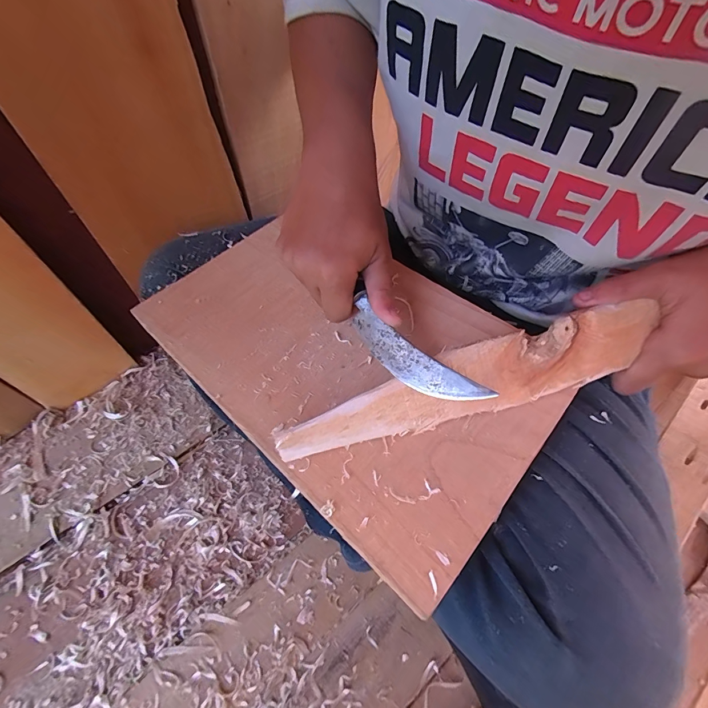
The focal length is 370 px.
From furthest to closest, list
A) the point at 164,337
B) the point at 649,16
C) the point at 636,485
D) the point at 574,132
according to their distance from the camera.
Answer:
1. the point at 164,337
2. the point at 636,485
3. the point at 574,132
4. the point at 649,16

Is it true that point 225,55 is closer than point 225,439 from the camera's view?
Yes

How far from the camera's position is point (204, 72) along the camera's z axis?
36.1 cm

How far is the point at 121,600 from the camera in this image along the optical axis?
38.6 cm

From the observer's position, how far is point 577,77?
0.629 ft

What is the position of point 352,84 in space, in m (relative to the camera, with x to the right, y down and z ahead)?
(-0.001, -0.209, 0.283)

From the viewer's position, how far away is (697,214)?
0.209m

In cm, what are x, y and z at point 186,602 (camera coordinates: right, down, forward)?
(-17.8, 26.3, 38.8)

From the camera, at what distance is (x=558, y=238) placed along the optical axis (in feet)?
0.901

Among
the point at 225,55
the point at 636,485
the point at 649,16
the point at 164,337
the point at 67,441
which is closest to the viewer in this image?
the point at 649,16

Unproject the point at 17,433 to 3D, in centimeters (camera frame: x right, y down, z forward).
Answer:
(-43.8, 10.4, 47.6)

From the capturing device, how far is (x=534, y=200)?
260 mm

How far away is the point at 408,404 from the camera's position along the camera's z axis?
0.241 m

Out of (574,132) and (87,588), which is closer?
(574,132)

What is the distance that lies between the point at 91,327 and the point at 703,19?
56.9 centimetres

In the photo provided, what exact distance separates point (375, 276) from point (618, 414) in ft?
0.736

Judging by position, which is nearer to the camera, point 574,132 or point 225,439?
point 574,132

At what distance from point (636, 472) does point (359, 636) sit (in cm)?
30.5

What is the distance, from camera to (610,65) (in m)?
0.180

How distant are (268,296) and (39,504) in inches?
15.21

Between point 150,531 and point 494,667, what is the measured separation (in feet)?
1.250

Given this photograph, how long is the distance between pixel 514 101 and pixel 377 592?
452 millimetres

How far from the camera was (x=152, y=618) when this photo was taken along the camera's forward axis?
1.243ft
